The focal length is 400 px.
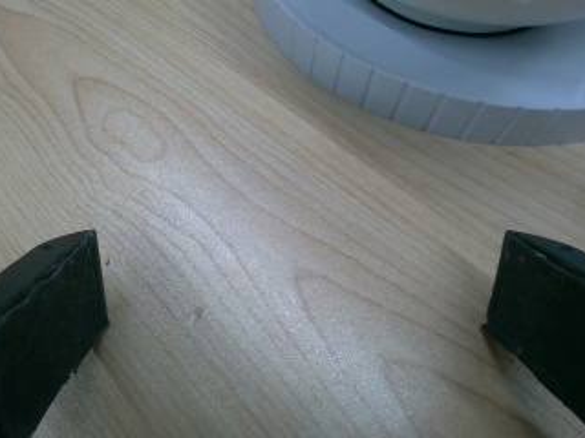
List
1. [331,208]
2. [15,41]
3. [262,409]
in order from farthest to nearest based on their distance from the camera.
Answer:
[15,41] > [331,208] > [262,409]

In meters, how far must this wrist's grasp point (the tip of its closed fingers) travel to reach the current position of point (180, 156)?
0.041

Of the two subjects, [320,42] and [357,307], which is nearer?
[357,307]

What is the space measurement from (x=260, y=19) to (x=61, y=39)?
0.072 metres

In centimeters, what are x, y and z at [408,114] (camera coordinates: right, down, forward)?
(3.4, -3.1, 12.0)

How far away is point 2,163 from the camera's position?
0.110m

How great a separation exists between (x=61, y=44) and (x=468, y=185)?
0.466 feet

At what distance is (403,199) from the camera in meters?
0.112

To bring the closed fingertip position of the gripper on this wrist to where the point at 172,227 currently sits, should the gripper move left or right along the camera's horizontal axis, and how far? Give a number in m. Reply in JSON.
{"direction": "left", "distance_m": 0.032}

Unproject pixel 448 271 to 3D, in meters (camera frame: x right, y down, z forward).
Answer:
(0.039, 0.013, 0.103)

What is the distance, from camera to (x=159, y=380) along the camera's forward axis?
3.40 inches

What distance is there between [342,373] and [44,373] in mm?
60

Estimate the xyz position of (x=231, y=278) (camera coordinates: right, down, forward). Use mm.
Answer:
(-15, 15, 98)

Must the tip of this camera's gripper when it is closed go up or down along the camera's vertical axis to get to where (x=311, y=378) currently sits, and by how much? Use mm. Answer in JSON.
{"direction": "down", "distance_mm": 29}

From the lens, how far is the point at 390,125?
0.408 ft

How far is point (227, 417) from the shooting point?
0.276ft

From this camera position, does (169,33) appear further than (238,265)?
Yes

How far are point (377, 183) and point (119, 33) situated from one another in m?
0.105

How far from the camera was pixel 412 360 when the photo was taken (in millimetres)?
93

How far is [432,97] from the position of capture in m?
0.114

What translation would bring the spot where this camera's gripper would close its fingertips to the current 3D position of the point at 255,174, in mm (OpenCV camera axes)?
(-11, -19, 0)

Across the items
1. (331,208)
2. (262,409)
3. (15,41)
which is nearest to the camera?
(262,409)

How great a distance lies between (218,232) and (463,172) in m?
0.072

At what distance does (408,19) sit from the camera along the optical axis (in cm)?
12.8

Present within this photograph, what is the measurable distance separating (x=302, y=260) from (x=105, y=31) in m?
0.110

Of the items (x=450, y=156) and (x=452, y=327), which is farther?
(x=450, y=156)

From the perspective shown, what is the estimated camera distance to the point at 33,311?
2.26 inches
